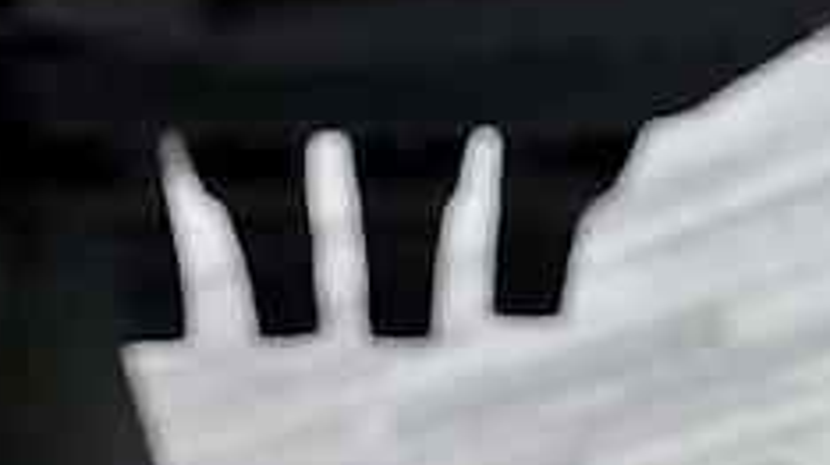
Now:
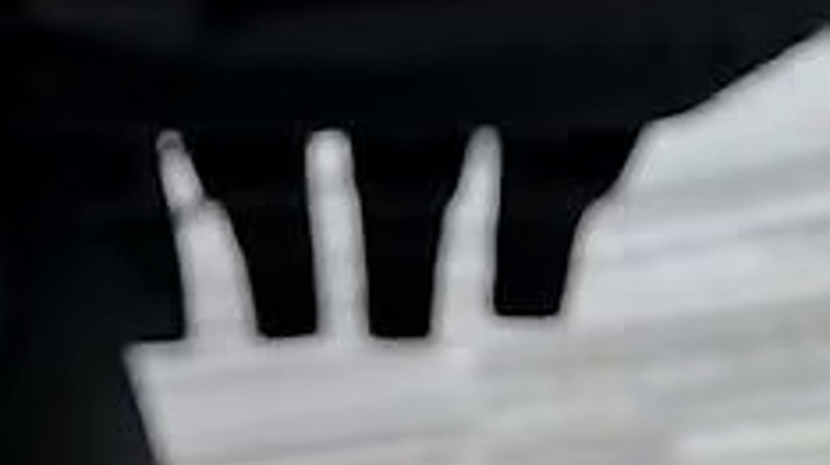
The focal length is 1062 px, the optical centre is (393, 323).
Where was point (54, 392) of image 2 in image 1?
on the gripper
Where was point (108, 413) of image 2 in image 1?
on the gripper
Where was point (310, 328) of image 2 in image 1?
on the gripper
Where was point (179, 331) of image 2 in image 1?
on the gripper
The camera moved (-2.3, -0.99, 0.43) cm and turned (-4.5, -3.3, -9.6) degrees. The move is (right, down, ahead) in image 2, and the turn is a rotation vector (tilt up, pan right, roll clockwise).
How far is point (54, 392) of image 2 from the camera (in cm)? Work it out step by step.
Match in image 1: it moves with the camera, so can't triangulate
Depth by eye ~ 7.2 cm
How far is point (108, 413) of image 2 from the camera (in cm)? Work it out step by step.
Match in image 1: it moves with the camera, so can't triangulate
Depth by eye ~ 7.7 cm
